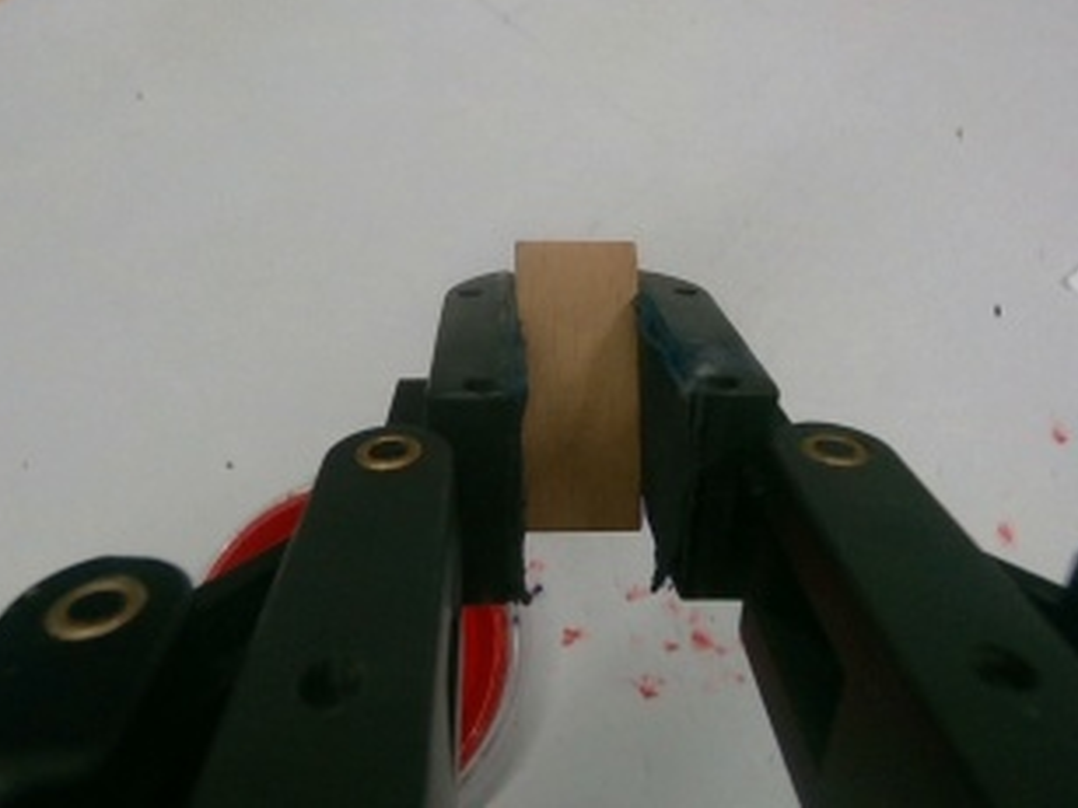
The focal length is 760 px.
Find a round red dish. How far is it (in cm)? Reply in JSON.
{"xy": [488, 627], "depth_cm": 16.8}
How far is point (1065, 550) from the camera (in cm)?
17.5
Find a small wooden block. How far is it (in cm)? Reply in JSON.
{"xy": [575, 274], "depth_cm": 10.1}
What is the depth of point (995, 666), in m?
0.054
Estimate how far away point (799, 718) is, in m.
0.073
